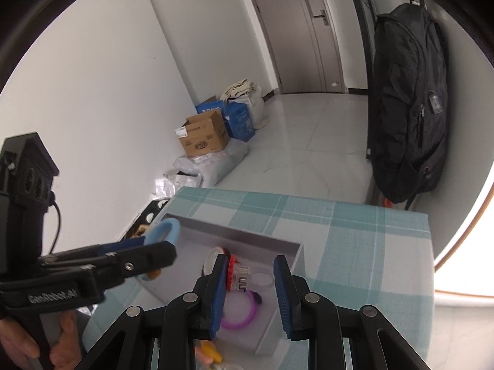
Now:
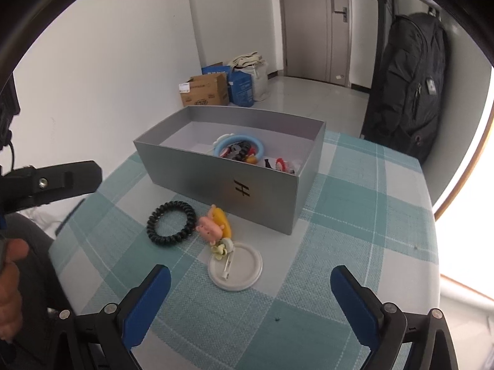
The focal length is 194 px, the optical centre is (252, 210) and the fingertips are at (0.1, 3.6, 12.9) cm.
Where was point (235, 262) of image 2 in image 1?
out of view
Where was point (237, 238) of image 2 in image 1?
[227, 358]
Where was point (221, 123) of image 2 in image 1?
[209, 234]
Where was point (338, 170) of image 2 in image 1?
[328, 268]
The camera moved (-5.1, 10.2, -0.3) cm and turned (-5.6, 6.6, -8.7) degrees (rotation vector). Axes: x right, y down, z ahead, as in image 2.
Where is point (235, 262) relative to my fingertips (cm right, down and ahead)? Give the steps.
Same point in image 1: out of view, so can't triangulate
Estimated depth ≈ 14.4 cm
Right of the camera = (x - centre x) × depth / focal length = (235 - 252) × 14.4 / 194 = -1.3 cm
Down from the camera = (y - centre y) × depth / focal length = (262 - 210) × 14.4 / 194 = 3.9 cm
Offset = (right, down, depth) - fingertips = (-1.3, 3.9, 14.4) - (0.1, 3.6, 12.9) = (-1.4, 0.3, 1.5) cm
Between the fingers? maybe
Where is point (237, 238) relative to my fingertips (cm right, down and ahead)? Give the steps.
Same point in image 1: (227, 358)
Lens distortion: too large to triangulate
Estimated depth ≈ 16.1 cm
Right of the camera = (x - centre x) × depth / focal length = (237 - 252) × 16.1 / 194 = -1.2 cm
Down from the camera = (y - centre y) × depth / focal length = (238 - 210) × 16.1 / 194 = 2.3 cm
Offset = (right, down, depth) - fingertips = (-1.2, 2.3, 16.1) - (0.1, 3.6, 12.9) = (-1.3, -1.3, 3.2) cm
Between the fingers? no
